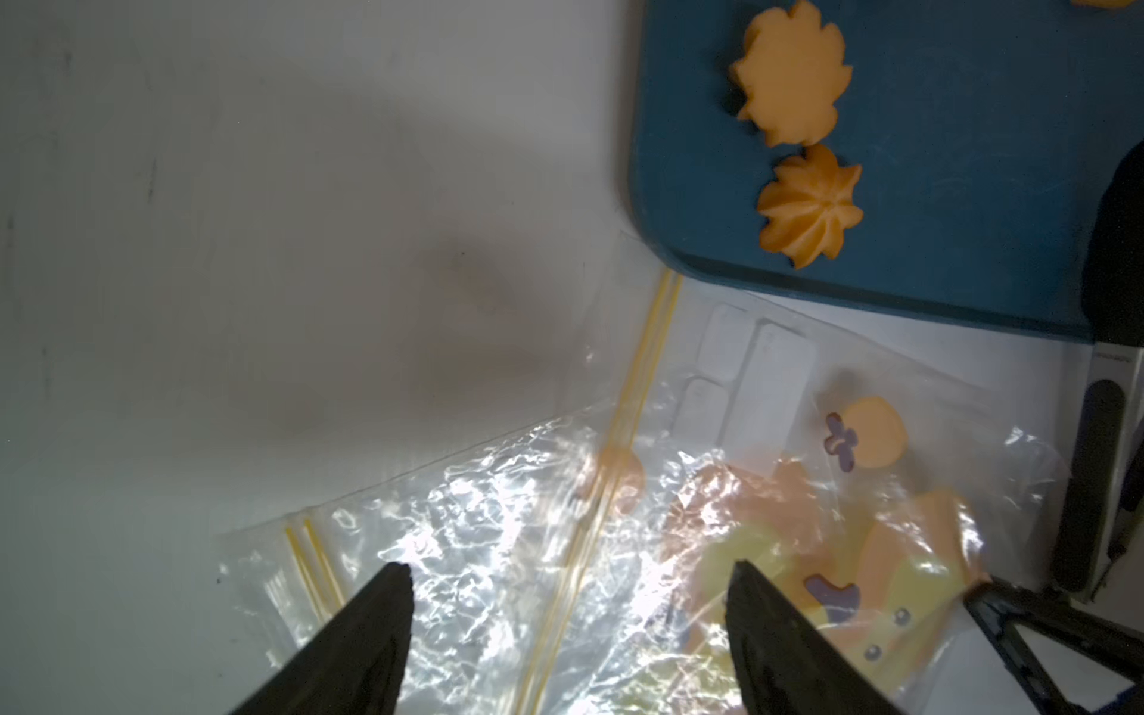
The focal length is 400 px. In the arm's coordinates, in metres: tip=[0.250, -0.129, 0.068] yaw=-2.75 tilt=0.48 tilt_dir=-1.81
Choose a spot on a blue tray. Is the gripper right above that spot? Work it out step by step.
Blue tray: pixel (991, 105)
Where the gripper would land: (525, 486)
Gap right in the picture: about 0.201 m
Gap up in the picture: about 0.144 m
Picture right, in the arm's axes = (cos(yaw), sin(yaw)) = (cos(-2.75), sin(-2.75)) = (-0.924, -0.382)
Picture up, in the arm's axes = (-sin(yaw), cos(yaw)) = (0.382, -0.924)
Move = gap right * picture right + gap up * picture up = 0.201 * (-0.924, -0.382) + 0.144 * (0.382, -0.924) = (-0.131, -0.210) m
Goal = tip + move = (0.250, -0.129) + (-0.131, -0.210) = (0.119, -0.339) m
Distance to move = sqrt((-0.131)^2 + (-0.210)^2) = 0.248 m
Lined up (within 0.02 m)? 0.248 >= 0.02, so no
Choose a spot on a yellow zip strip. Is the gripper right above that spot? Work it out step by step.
Yellow zip strip: pixel (637, 383)
Where the gripper would land: (525, 486)
Gap right in the picture: about 0.042 m
Gap up in the picture: about 0.034 m
Picture right, in the arm's axes = (cos(yaw), sin(yaw)) = (cos(-2.75), sin(-2.75)) = (-0.924, -0.382)
Picture up, in the arm's axes = (-sin(yaw), cos(yaw)) = (0.382, -0.924)
Move = gap right * picture right + gap up * picture up = 0.042 * (-0.924, -0.382) + 0.034 * (0.382, -0.924) = (-0.026, -0.047) m
Goal = tip + move = (0.250, -0.129) + (-0.026, -0.047) = (0.224, -0.176) m
Distance to move = sqrt((-0.026)^2 + (-0.047)^2) = 0.054 m
Lined up (within 0.02 m)? 0.054 >= 0.02, so no
